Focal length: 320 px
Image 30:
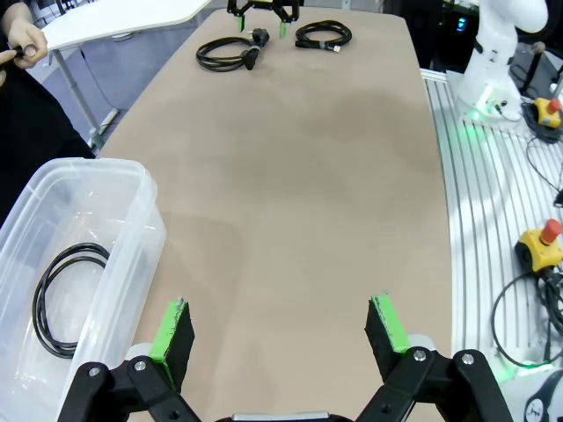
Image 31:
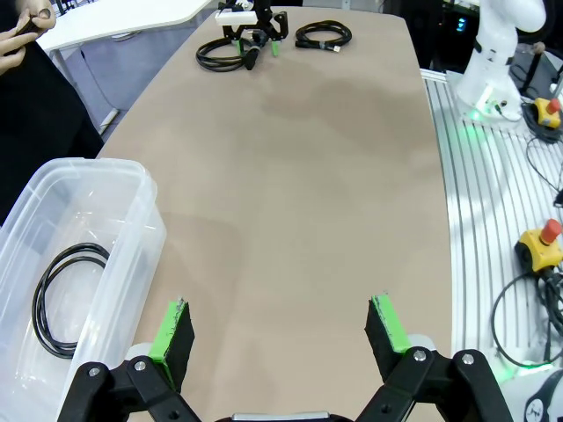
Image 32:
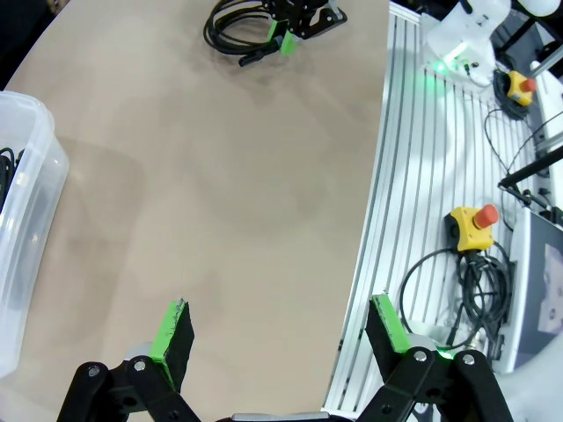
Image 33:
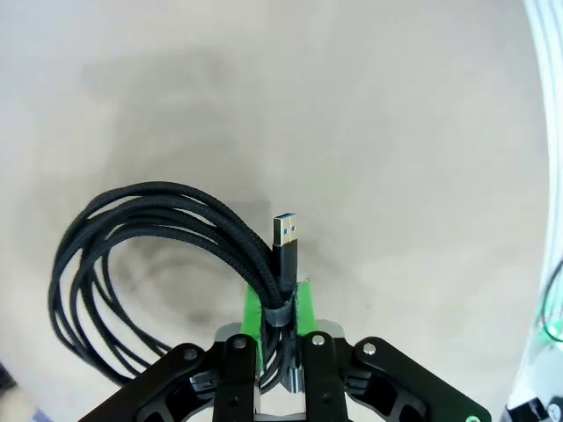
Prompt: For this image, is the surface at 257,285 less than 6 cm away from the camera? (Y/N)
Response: N.

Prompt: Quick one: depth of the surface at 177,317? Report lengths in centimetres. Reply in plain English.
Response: Maybe 20.6 cm.

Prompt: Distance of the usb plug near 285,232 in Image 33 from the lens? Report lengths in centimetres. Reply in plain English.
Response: Estimated at 12.7 cm.

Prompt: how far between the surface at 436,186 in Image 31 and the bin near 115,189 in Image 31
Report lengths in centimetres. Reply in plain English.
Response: It comes to 45.1 cm.

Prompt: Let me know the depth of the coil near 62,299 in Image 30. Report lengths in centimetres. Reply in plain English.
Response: I'd say 35.8 cm.

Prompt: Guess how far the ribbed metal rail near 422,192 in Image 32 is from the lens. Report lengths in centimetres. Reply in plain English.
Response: 58.5 cm.

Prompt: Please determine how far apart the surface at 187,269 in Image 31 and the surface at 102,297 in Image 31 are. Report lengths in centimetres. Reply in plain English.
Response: Roughly 14.1 cm in a straight line.

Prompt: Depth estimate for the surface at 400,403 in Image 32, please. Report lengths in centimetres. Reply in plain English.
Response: Close to 7.1 cm.

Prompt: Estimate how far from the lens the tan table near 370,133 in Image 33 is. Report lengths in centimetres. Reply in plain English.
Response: I'd say 15.5 cm.

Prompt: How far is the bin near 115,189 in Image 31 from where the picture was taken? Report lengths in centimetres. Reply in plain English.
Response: That's 37.3 cm.

